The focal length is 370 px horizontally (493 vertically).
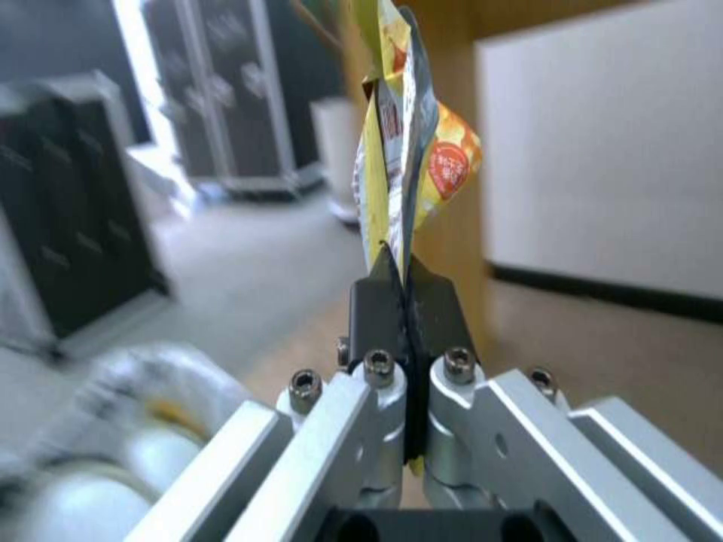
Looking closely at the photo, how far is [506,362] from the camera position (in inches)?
32.98

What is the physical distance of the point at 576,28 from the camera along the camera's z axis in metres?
0.840

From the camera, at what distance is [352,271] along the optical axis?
1471 mm

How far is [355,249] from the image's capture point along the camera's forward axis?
164.5 cm
